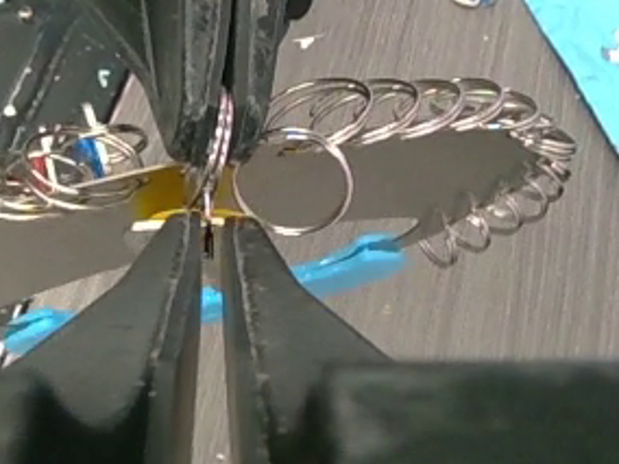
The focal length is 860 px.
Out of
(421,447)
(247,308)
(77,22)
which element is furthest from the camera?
(77,22)

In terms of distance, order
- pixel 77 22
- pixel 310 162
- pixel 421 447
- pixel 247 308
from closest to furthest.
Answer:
pixel 421 447, pixel 247 308, pixel 310 162, pixel 77 22

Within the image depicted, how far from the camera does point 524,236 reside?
1.812 feet

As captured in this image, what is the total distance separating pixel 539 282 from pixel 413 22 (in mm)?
192

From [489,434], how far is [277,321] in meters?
0.063

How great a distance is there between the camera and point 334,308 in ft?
1.685

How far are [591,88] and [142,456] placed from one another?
1.885ft

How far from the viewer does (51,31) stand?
533 millimetres

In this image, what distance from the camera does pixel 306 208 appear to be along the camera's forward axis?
163mm

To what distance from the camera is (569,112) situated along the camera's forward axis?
0.589m

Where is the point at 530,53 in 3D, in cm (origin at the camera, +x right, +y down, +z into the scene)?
(15.3, -12.4, 60.0)

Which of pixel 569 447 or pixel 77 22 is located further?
pixel 77 22

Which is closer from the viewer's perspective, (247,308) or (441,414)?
(441,414)

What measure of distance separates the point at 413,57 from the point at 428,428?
1.848 feet

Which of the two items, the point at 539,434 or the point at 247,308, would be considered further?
the point at 247,308

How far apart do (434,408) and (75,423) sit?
19 millimetres

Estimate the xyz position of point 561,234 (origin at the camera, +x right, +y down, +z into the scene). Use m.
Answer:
(0.157, 0.000, 0.558)

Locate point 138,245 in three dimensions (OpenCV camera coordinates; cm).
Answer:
(-3.3, 0.2, 16.3)

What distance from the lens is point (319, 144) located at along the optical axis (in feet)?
0.512

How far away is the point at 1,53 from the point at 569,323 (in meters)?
0.388

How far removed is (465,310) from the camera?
20.82 inches

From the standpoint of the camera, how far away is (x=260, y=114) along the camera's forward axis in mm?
144

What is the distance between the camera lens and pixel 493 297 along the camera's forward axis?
0.536 metres
